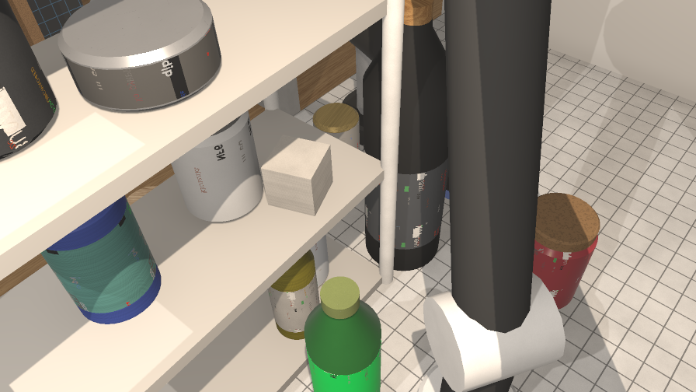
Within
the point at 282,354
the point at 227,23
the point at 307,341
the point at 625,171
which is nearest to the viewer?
the point at 227,23

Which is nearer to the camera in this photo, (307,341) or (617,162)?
(307,341)

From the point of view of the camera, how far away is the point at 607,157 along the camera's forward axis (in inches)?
30.49

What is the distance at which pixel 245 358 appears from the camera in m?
0.57

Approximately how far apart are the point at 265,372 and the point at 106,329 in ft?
0.63

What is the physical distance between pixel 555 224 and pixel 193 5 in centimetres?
38.7

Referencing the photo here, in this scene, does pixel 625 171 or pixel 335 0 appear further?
pixel 625 171

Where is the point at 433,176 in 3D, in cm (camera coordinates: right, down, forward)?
(8.3, -1.9, 55.3)

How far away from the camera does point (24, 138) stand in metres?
0.29

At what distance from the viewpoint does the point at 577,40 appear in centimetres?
92.3

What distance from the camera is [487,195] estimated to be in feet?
1.07

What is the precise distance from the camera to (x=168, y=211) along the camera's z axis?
1.604 feet

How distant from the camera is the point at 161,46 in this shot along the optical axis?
0.971ft

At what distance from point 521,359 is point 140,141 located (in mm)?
283

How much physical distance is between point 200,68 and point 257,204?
19.2cm

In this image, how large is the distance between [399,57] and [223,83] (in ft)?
0.51

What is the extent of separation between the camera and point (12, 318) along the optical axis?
0.42 metres

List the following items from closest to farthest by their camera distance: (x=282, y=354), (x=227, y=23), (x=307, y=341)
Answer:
(x=227, y=23) < (x=307, y=341) < (x=282, y=354)

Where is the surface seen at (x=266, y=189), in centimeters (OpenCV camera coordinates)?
(-6.8, -0.6, 47.5)

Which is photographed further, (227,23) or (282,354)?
(282,354)

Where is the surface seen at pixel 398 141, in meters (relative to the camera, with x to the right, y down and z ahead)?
(0.044, -0.047, 0.494)

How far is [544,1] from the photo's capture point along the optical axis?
0.28 meters

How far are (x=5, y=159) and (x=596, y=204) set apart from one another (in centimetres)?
64.9
